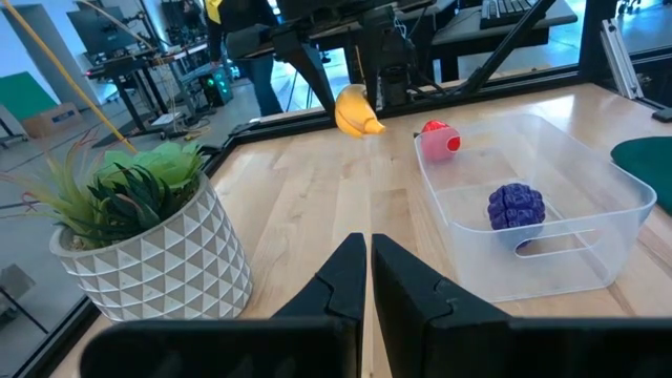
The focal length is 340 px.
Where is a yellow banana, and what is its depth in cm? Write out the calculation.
Pixel: (358, 122)
Edges: (337, 122), (370, 106)
Apparent size = √((370 - 337)² + (122 - 106)²) = 37 px
Actual size ≈ 3.1 cm
Depth = focal length × actual size / apparent size = 340 × 3.1 / 37 = 28.5 cm
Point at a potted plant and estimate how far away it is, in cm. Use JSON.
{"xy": [145, 243], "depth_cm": 24.6}
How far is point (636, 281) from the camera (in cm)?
26.5
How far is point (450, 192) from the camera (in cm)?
42.5
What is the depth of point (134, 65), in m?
3.637
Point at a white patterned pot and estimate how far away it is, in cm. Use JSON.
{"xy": [171, 274], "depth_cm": 26.4}
